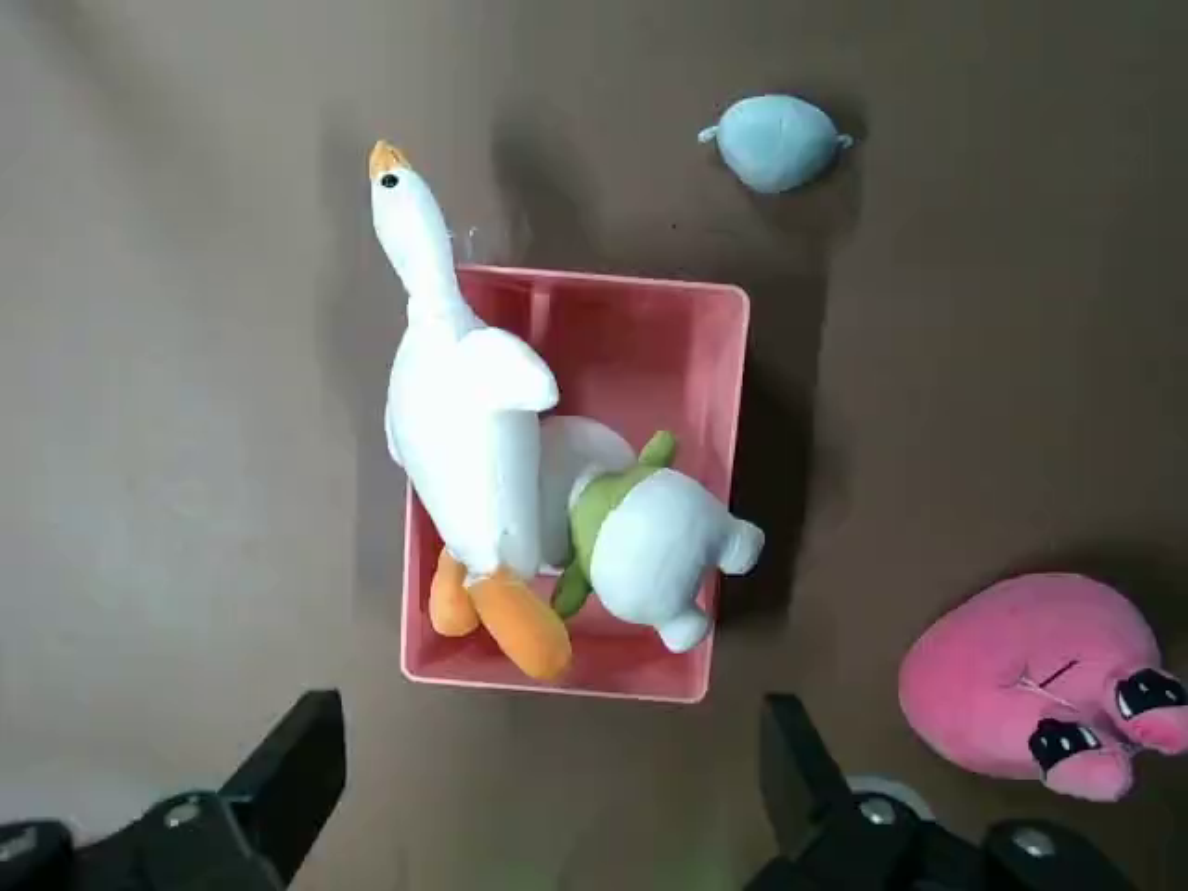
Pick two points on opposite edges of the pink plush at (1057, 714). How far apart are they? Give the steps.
Physical size ≈ 18.2 cm
Edges: (975, 597), (1116, 799)
Size in pixels = √((1116 - 975)² + (799 - 597)²) = 246 px
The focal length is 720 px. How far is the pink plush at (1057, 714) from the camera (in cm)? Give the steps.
Depth = focal length × physical size / size in pixels = 720 × 18.2 / 246 = 53.3 cm
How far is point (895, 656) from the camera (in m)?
0.65
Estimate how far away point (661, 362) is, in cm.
62.2
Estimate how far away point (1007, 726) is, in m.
0.53
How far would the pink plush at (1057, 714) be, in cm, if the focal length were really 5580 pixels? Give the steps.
Depth = focal length × physical size / size in pixels = 5580 × 18.2 / 246 = 412.8 cm
